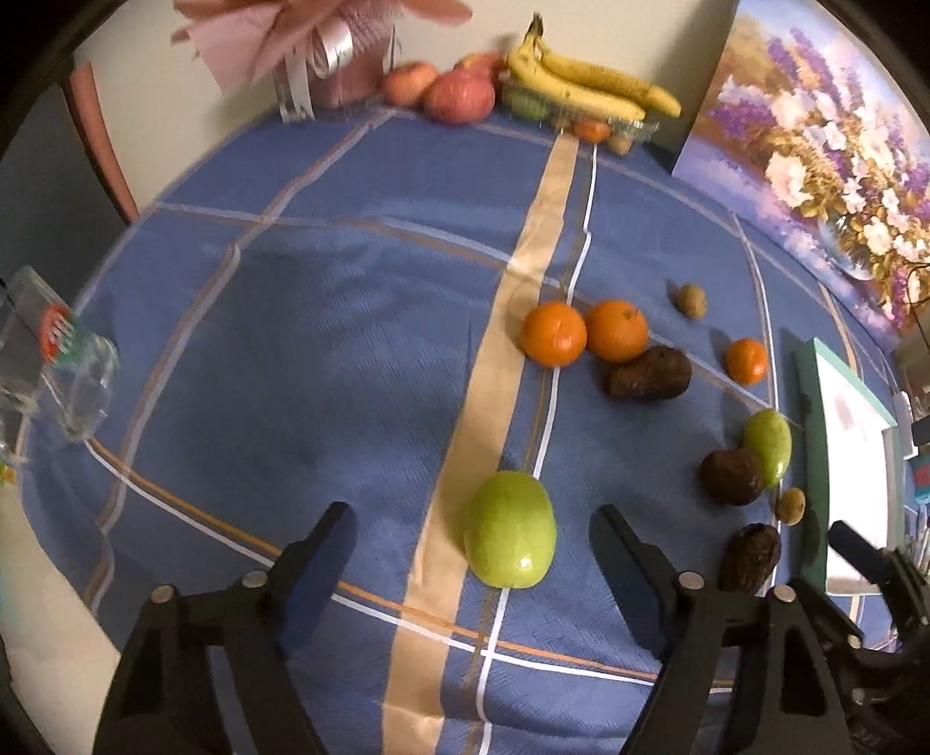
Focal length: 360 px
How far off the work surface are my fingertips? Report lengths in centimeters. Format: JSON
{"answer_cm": 3.4}
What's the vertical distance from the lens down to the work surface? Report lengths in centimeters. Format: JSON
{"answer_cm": 16.7}
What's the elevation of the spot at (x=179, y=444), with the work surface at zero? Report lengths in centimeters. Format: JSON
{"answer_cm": 0.0}
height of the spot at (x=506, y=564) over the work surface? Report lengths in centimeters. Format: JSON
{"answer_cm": 2.9}
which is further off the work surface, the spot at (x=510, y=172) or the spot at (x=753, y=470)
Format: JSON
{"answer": "spot at (x=753, y=470)"}
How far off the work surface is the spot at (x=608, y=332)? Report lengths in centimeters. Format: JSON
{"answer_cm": 2.1}
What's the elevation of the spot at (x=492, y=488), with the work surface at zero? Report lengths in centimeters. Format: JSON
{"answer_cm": 2.6}
